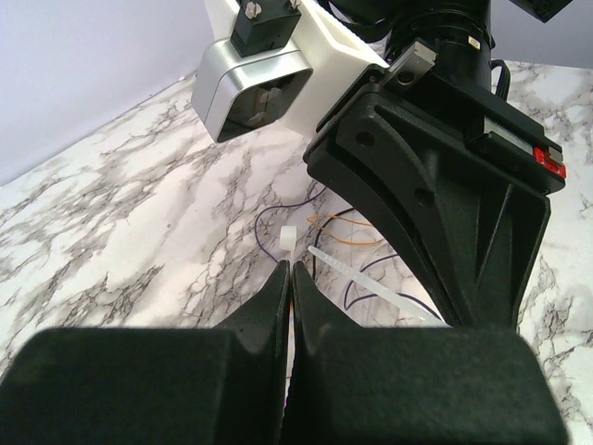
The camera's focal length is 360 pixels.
Question: Could you work out the distance between point 110,208 and point 379,306?
a) 33.1 centimetres
b) 10.2 centimetres
c) 18.3 centimetres
d) 5.6 centimetres
Answer: a

Question: is point 379,306 more distant from the lens than point 215,215
a) Yes
b) No
Answer: b

Question: Tell me if point 110,208 is farther away than point 21,93.
a) No
b) Yes
Answer: a

